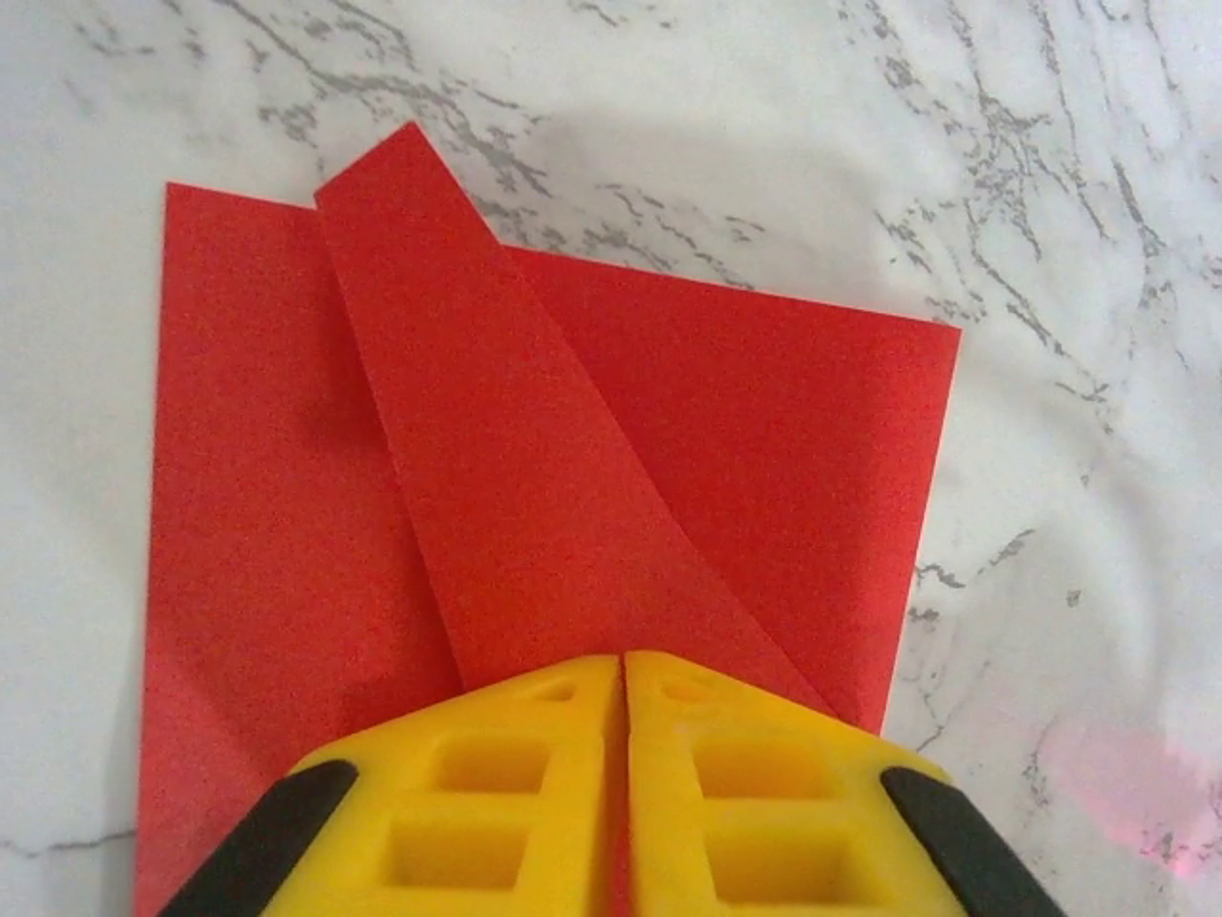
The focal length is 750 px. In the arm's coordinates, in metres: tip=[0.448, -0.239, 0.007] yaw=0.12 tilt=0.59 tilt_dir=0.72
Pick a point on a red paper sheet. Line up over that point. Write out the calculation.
Red paper sheet: pixel (778, 421)
Where the gripper would land: (616, 688)
Error right in the picture ≈ 0.021 m
Error up in the picture ≈ 0.033 m
Picture right, in the arm's axes = (cos(yaw), sin(yaw)) = (cos(0.12), sin(0.12)) = (0.993, 0.120)
Picture up, in the arm's axes = (-sin(yaw), cos(yaw)) = (-0.120, 0.993)
Move = error right * picture right + error up * picture up = 0.021 * (0.993, 0.120) + 0.033 * (-0.120, 0.993) = (0.017, 0.035) m
Target = tip + move = (0.448, -0.239) + (0.017, 0.035) = (0.465, -0.204) m
Distance to move = sqrt(0.017^2 + 0.035^2) = 0.039 m
Lined up before moving (within 0.02 m)? 0.039 >= 0.02, so no
